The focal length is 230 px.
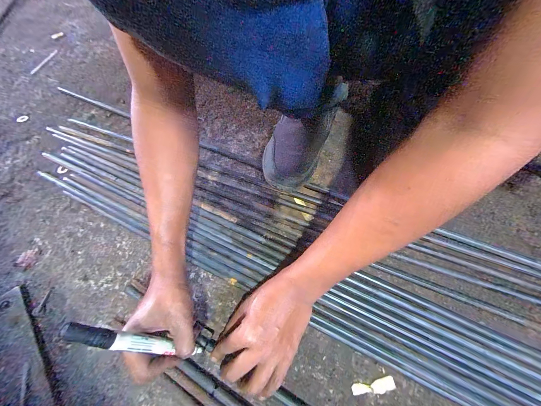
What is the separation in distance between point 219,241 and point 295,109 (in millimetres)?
258

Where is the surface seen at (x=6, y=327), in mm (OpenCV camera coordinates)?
(-368, 174, 322)

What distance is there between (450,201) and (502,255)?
0.868ft

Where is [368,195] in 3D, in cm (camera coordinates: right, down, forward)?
(9.4, -0.7, 22.0)

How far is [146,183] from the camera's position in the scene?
30.4cm

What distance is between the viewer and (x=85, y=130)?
20.12 inches

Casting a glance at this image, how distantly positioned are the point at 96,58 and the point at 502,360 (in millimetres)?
1041

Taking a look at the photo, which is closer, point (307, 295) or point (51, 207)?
point (307, 295)

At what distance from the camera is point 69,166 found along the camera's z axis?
0.45 meters

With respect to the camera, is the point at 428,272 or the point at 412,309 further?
the point at 428,272

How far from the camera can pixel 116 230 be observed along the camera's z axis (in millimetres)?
402

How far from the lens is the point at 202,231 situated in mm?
372

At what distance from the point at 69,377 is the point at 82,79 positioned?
673 mm

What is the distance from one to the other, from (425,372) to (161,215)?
38.0 centimetres

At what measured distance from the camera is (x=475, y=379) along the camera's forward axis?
0.880ft

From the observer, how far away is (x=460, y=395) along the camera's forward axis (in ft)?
0.87

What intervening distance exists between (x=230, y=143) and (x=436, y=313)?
44.5cm

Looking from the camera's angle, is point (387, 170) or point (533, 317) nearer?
point (387, 170)

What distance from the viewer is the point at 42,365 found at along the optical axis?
302 mm

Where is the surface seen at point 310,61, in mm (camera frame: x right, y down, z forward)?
(61, -214, 349)

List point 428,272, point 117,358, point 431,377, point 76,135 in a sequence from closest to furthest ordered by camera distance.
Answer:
point 431,377, point 117,358, point 428,272, point 76,135

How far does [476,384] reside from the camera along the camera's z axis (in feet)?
0.87

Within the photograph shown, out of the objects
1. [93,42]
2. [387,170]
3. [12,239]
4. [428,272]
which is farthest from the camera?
[93,42]
